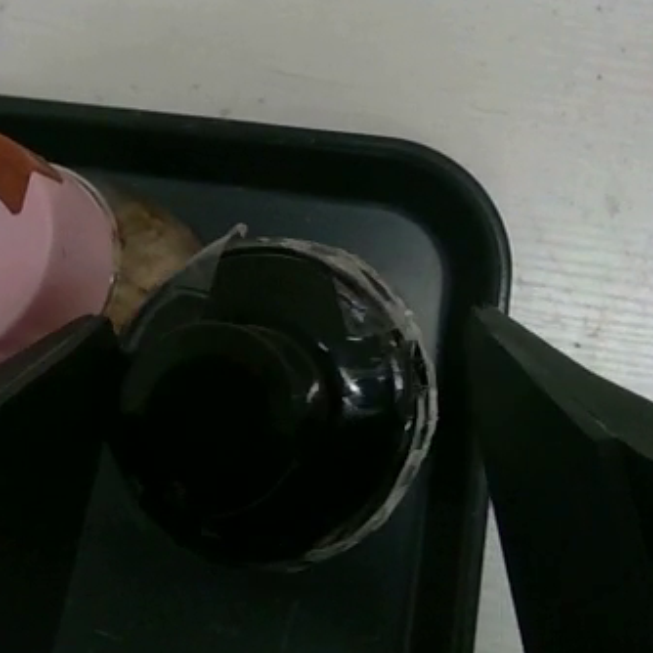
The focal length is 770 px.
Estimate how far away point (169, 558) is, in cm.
23.1
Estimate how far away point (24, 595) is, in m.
0.105
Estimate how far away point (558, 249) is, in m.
0.240
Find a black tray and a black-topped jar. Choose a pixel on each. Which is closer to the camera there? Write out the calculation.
Black tray: pixel (378, 618), depth ≈ 22.3 cm
Black-topped jar: pixel (274, 429), depth ≈ 11.1 cm
Compare the depths: 11.1 < 22.3
Answer: black-topped jar
